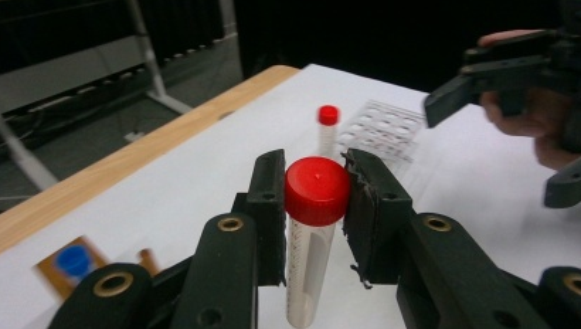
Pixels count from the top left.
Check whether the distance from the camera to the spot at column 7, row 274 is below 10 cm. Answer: nope
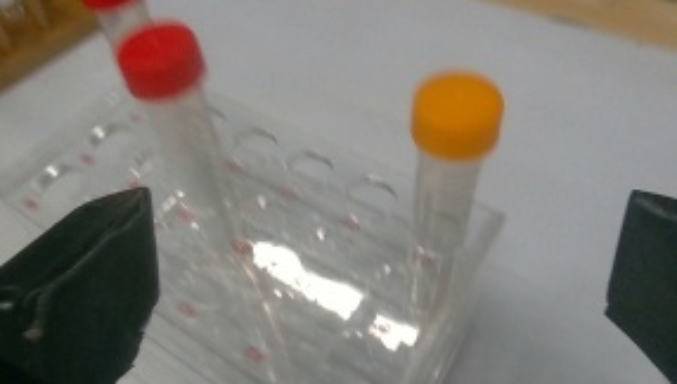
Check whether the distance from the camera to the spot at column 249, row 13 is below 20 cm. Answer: nope
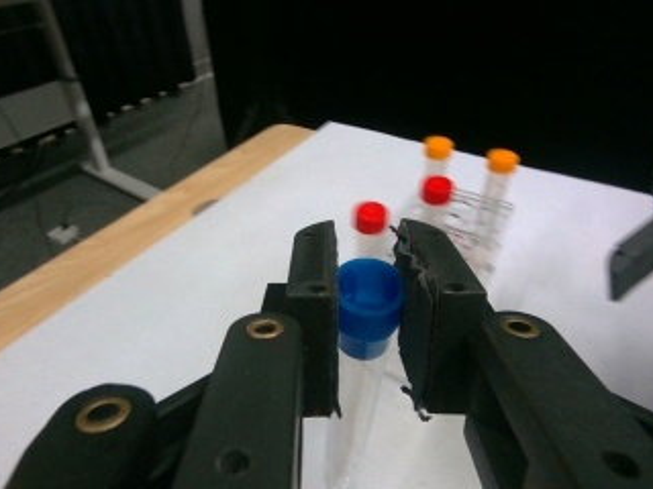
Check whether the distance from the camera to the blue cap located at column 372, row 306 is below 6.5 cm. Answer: nope
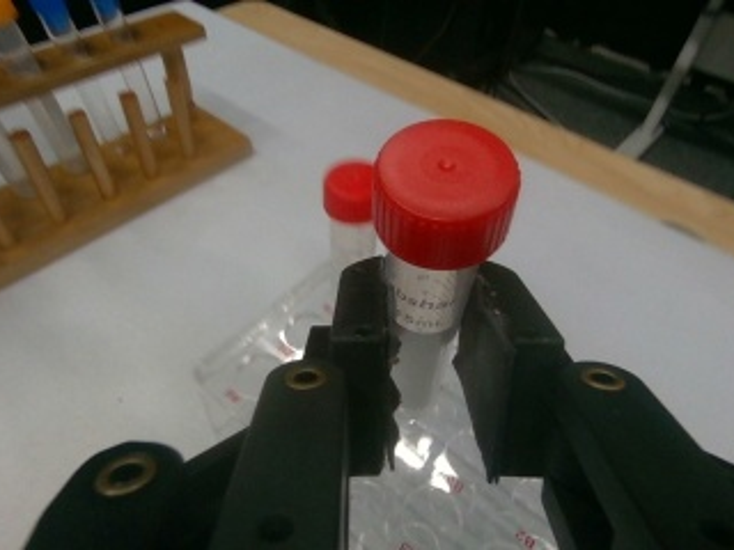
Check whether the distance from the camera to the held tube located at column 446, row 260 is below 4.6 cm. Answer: nope
